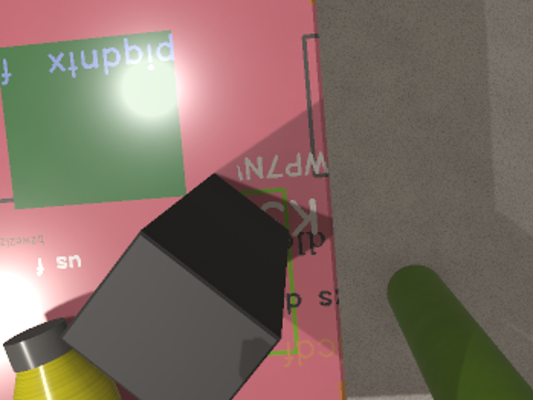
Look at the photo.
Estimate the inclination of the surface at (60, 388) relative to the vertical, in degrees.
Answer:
~51°.
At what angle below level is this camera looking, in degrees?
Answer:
~82°.
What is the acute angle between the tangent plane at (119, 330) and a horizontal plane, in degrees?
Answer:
~0°.
